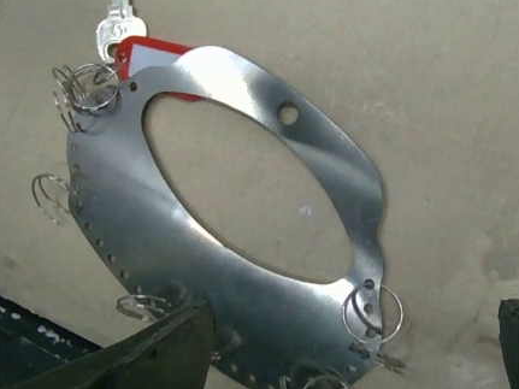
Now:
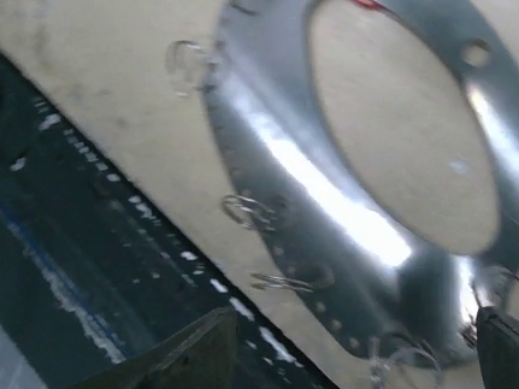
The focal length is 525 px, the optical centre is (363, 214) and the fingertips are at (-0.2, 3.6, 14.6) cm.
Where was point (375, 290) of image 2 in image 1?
[274, 337]
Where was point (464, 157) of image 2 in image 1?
[307, 201]
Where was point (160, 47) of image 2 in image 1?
[23, 185]
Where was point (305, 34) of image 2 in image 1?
[146, 137]
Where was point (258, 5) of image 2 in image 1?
[98, 124]
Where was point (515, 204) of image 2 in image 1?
[360, 226]
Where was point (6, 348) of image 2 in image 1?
out of view
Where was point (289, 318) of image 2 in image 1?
[211, 388]
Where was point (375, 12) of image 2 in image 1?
[198, 103]
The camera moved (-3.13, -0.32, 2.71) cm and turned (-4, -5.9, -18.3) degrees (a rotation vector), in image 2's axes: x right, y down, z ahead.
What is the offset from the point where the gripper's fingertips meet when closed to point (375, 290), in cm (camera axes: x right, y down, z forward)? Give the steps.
In image 1: (274, 337)
Lens distortion: small
Without the rotation = (274, 337) rotated by (4, 5.9, 18.3) degrees = (301, 273)
Disparity in x = 301 - 375 = -74 px
Pixels from centre = 301 - 363 = -62 px
Depth = (focal length · move right - pixels from centre · move ahead) / disparity = (525 · (-3.13) - (-62) · 2.71) / (-74) = (-1643.25 - (-168.02)) / (-74) = -1475.23 / (-74) = 19.9 cm
Right of the camera = (x - centre x) · depth / focal length = (375 - 363) · 19.9 / 525 = 0.5 cm
Down from the camera = (y - centre y) · depth / focal length = (290 - 214) · 19.9 / 525 = 2.9 cm
From the fingertips = (right, down, depth) - fingertips = (0.5, 2.9, 19.9) - (-0.2, 3.6, 14.6) = (0.7, -0.7, 5.3) cm
Is that point where the fingertips would close? no
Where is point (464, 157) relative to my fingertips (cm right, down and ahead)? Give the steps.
In image 1: (307, 201)
Lens distortion: small
Without the rotation = (307, 201) rotated by (4, 5.9, 18.3) degrees = (373, 157)
Disparity in x = 373 - 464 = -91 px
Pixels from centre = 373 - 363 = 10 px
Depth = (focal length · move right - pixels from centre · move ahead) / disparity = (525 · (-3.13) - 10 · 2.71) / (-91) = (-1643.25 - 27.1) / (-91) = -1670.35 / (-91) = 18.4 cm
Right of the camera = (x - centre x) · depth / focal length = (464 - 363) · 18.4 / 525 = 3.5 cm
Down from the camera = (y - centre y) · depth / focal length = (157 - 214) · 18.4 / 525 = -2.0 cm
From the fingertips = (right, down, depth) - fingertips = (3.5, -2.0, 18.4) - (-0.2, 3.6, 14.6) = (3.7, -5.6, 3.8) cm
Is that point where the fingertips would close? no
